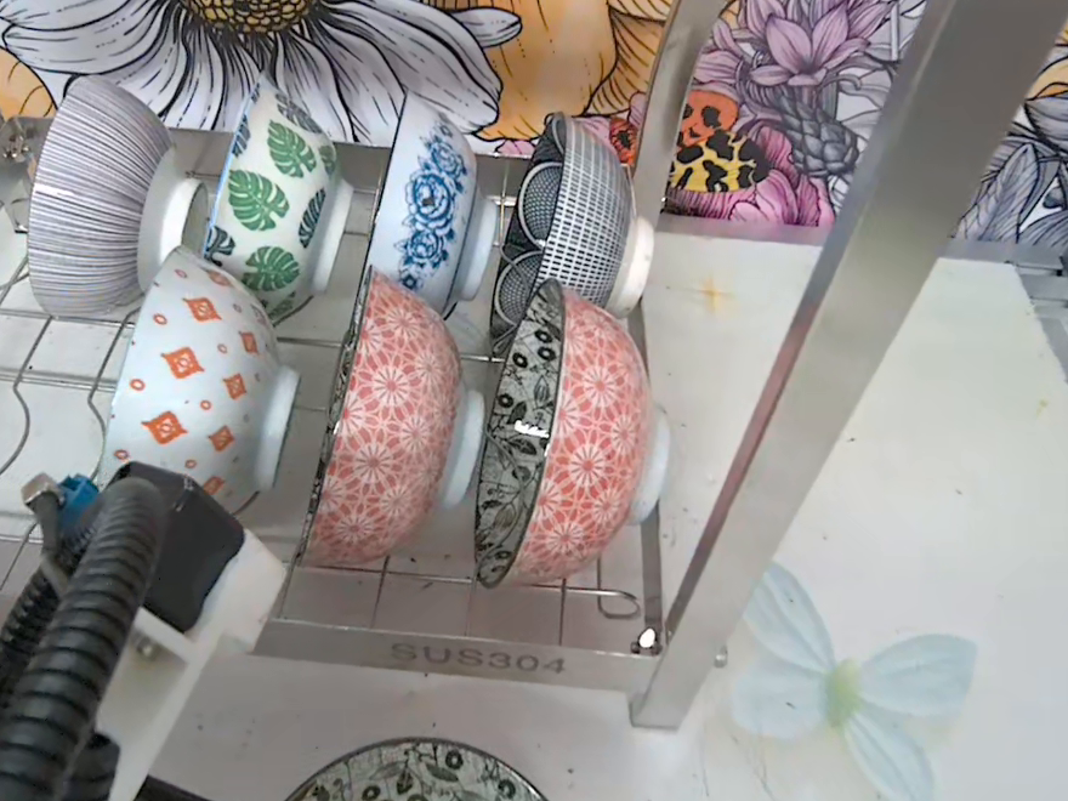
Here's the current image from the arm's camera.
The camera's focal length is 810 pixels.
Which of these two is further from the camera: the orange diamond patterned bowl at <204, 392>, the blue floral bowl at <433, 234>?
The blue floral bowl, I'd say.
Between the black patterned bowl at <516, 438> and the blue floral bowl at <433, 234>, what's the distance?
About 4.6 inches apart.
